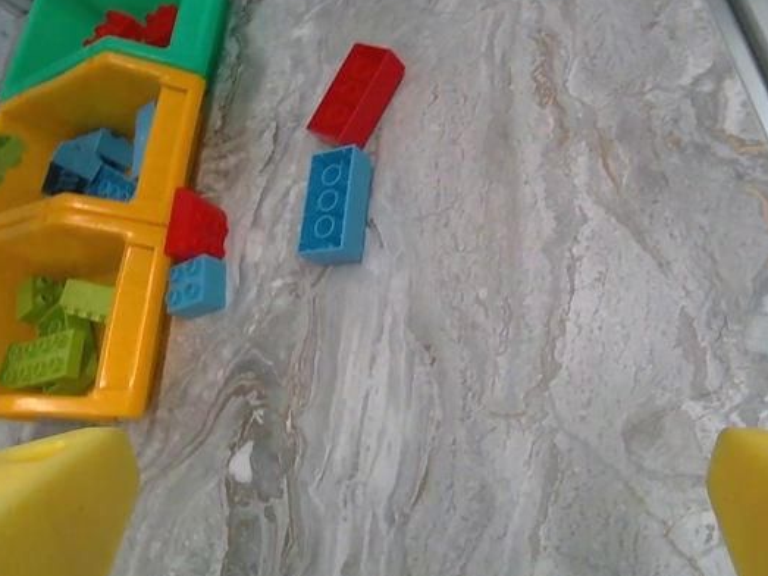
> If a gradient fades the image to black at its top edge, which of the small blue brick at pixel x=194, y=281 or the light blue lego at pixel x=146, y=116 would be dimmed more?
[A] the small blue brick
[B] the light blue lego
[B] the light blue lego
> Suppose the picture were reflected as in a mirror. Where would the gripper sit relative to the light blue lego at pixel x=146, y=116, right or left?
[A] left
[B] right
[A] left
